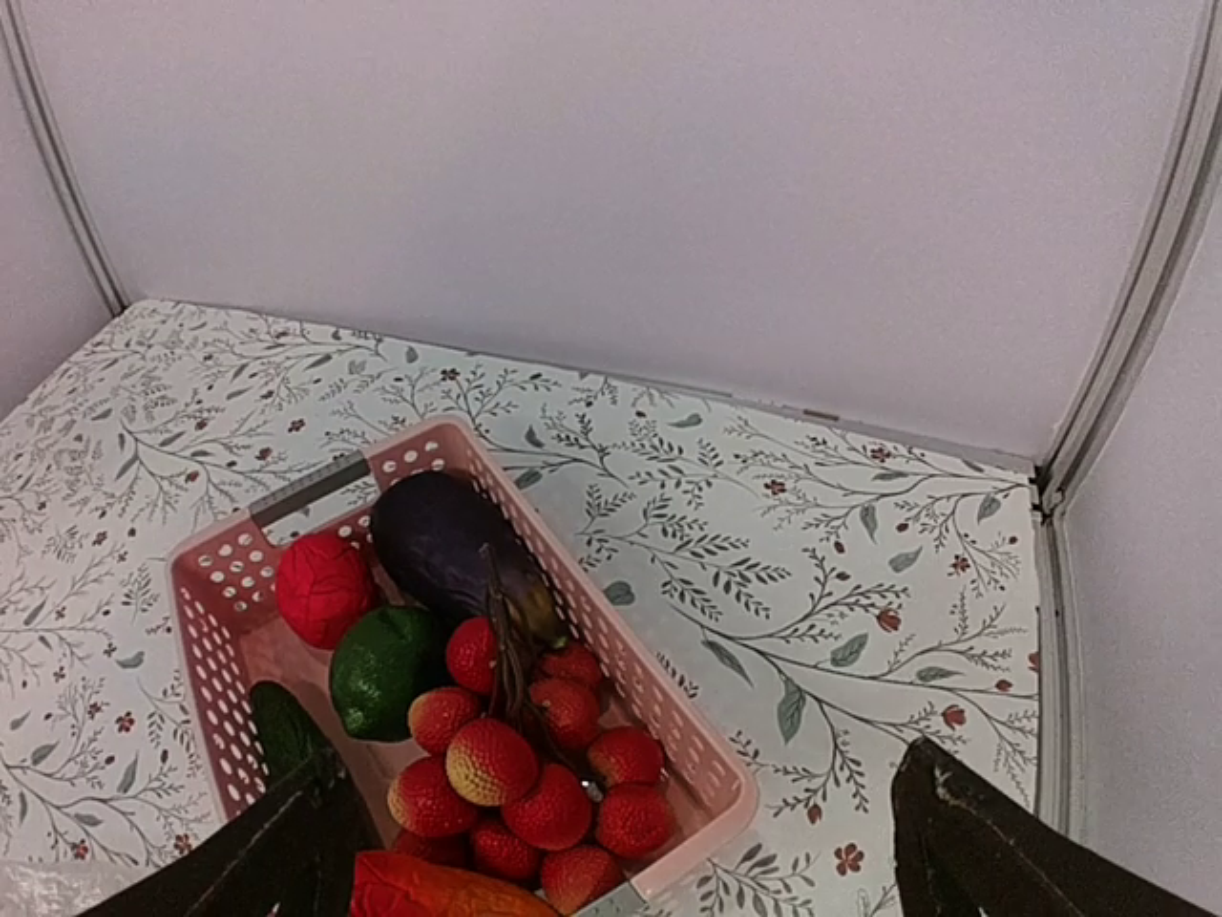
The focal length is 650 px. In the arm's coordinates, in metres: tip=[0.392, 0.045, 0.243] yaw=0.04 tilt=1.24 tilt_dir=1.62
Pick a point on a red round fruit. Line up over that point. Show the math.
Red round fruit: at (554, 816)
Spot straight below the gripper: (636, 898)
Gap right in the picture ≈ -0.034 m
Gap up in the picture ≈ 0.040 m
Picture right, in the arm's axes = (cos(yaw), sin(yaw)) = (cos(0.04), sin(0.04)) = (0.999, 0.040)
Picture up, in the arm's axes = (-sin(yaw), cos(yaw)) = (-0.040, 0.999)
Move = gap right * picture right + gap up * picture up = -0.034 * (0.999, 0.040) + 0.040 * (-0.040, 0.999) = (-0.036, 0.039) m
Goal = tip + move = (0.392, 0.045) + (-0.036, 0.039) = (0.356, 0.084) m
Length of the move = sqrt((-0.036)^2 + 0.039^2) = 0.053 m
Already lined up (within 0.02 m)? 0.053 >= 0.02, so no
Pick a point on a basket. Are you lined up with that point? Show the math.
Basket: at (235, 640)
Spot straight below the gripper: (636, 898)
Gap right in the picture ≈ -0.256 m
Gap up in the picture ≈ 0.148 m
Picture right, in the arm's axes = (cos(yaw), sin(yaw)) = (cos(0.04), sin(0.04)) = (0.999, 0.040)
Picture up, in the arm's axes = (-sin(yaw), cos(yaw)) = (-0.040, 0.999)
Move = gap right * picture right + gap up * picture up = -0.256 * (0.999, 0.040) + 0.148 * (-0.040, 0.999) = (-0.262, 0.138) m
Goal = tip + move = (0.392, 0.045) + (-0.262, 0.138) = (0.130, 0.183) m
Length of the move = sqrt((-0.262)^2 + 0.138^2) = 0.296 m
Lined up (within 0.02 m)? 0.296 >= 0.02, so no
